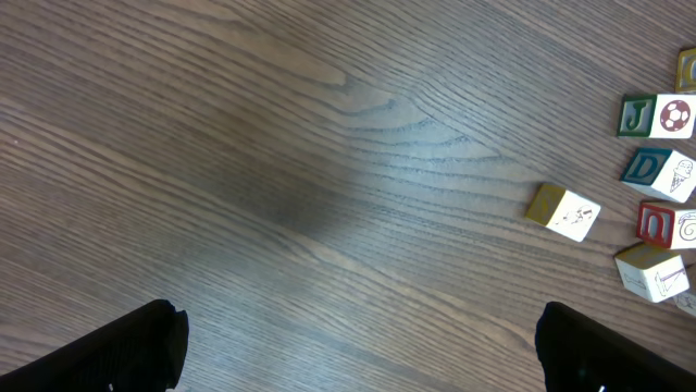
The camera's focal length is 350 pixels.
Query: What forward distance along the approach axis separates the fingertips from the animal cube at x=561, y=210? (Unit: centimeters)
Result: 15.0 cm.
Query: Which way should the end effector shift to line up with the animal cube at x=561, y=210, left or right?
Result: Right.
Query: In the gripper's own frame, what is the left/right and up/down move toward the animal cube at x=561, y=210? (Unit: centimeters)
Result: Right 15.2 cm / down 4.7 cm.
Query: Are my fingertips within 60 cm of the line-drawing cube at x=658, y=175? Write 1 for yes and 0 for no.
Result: 1
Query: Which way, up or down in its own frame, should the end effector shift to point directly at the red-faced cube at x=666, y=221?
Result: Down.
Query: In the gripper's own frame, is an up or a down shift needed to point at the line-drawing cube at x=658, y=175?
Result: Down.
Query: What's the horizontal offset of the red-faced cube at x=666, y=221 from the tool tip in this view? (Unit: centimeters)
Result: Right 24.0 cm.
